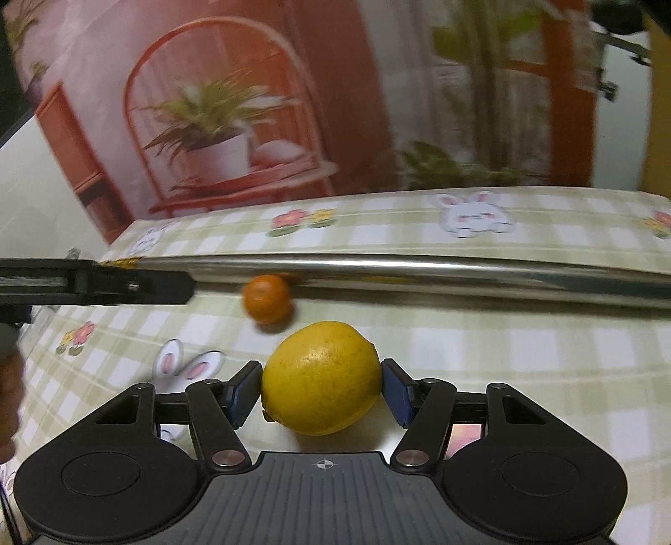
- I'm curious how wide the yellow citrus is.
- Just about 4.8 cm.
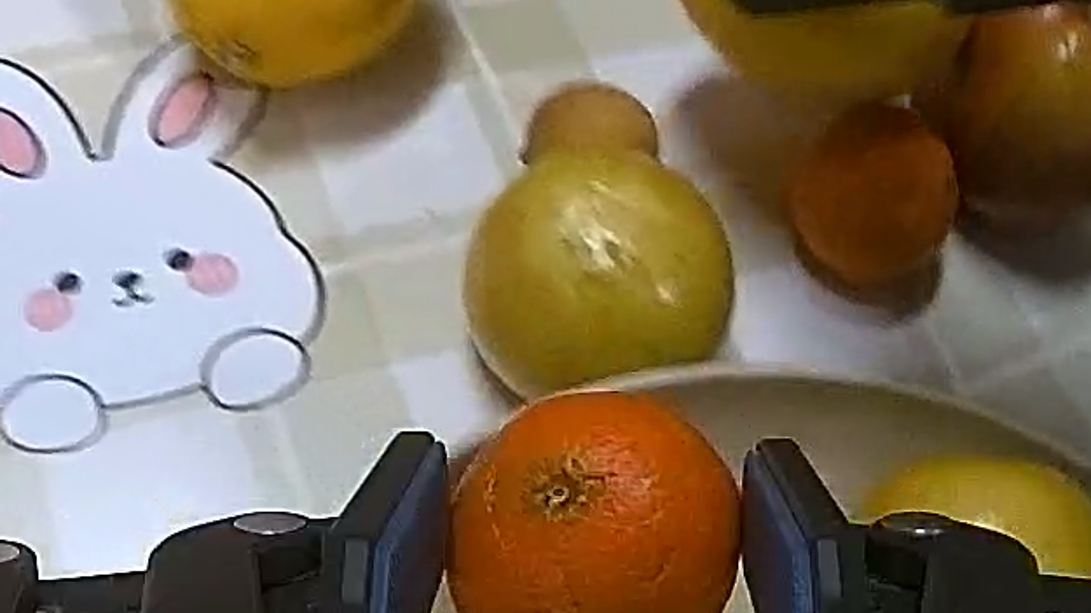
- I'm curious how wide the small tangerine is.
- Just about 3.7 cm.
